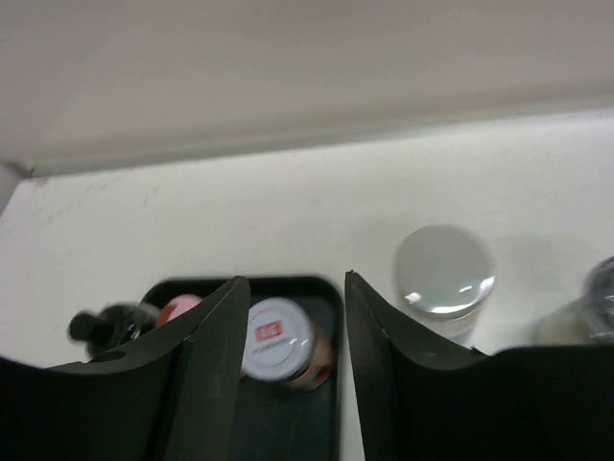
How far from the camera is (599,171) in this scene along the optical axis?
1.237 ft

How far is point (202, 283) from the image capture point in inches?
16.62

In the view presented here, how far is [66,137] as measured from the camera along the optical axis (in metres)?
0.589

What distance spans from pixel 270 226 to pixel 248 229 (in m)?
0.028

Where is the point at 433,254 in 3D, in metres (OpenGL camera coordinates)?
(0.076, -0.013, -0.229)

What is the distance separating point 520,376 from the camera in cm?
3.3

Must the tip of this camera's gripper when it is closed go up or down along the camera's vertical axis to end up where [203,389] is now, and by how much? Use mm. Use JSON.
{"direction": "down", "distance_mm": 18}

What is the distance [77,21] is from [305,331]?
0.396 meters

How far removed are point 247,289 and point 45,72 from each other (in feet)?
1.613

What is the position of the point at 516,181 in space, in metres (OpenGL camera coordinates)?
(0.220, 0.055, -0.396)

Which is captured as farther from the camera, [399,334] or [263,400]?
[263,400]

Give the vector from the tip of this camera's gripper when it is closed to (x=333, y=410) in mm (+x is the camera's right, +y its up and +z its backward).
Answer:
(27, -139, -188)

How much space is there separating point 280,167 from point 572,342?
0.364m

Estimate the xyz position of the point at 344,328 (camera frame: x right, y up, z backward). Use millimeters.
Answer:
(35, -92, -364)

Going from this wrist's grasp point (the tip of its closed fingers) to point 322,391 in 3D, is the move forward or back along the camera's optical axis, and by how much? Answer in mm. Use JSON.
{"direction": "forward", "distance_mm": 204}

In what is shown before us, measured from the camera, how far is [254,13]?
1.182 ft

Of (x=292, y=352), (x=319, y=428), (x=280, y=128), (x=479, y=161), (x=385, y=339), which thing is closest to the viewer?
(x=385, y=339)

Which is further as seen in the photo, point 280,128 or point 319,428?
point 280,128

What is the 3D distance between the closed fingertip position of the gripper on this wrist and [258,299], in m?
0.277

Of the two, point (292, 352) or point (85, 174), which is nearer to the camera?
point (292, 352)

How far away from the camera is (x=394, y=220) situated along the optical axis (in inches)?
16.36

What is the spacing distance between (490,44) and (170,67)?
1.126ft

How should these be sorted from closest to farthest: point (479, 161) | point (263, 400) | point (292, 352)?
point (292, 352), point (263, 400), point (479, 161)

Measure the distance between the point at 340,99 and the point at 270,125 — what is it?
109 mm

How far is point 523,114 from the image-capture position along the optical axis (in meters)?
0.430

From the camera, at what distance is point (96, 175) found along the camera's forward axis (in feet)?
1.989

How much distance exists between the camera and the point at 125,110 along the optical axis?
0.513m
